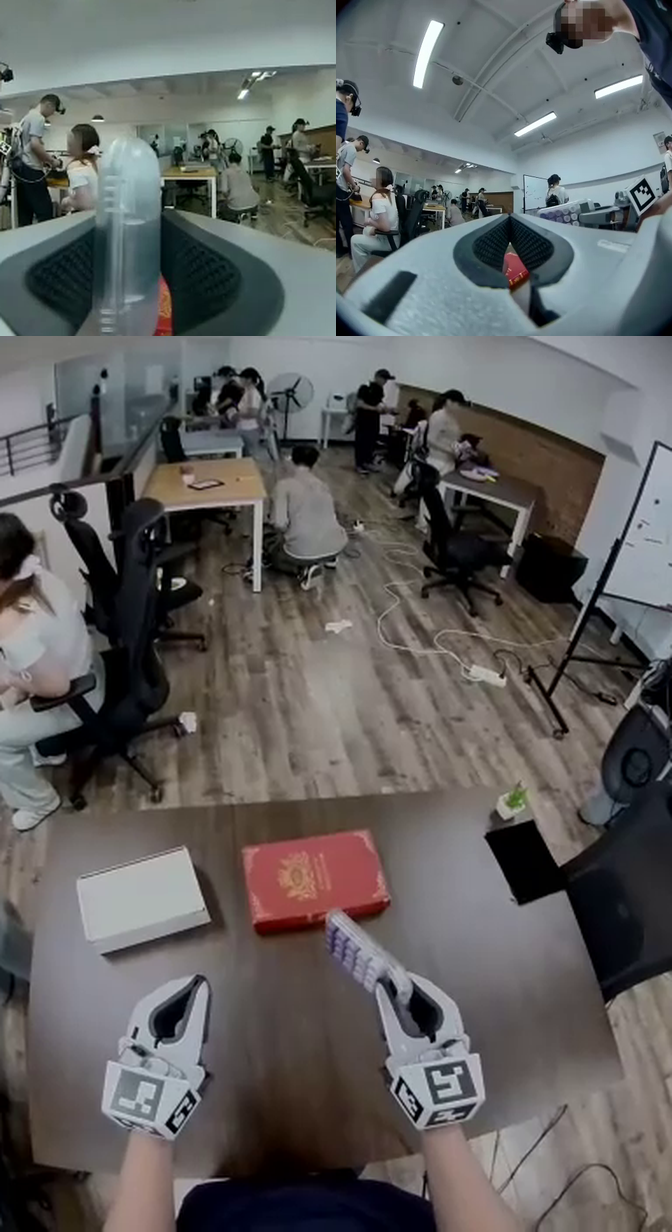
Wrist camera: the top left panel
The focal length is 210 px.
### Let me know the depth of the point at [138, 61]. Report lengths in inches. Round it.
110 inches

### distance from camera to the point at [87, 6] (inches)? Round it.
107 inches

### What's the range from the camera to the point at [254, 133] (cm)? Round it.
503 centimetres

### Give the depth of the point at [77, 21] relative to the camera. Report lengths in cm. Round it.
285 centimetres

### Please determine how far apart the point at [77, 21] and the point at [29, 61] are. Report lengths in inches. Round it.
49 inches

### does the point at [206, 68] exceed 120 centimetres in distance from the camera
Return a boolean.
true

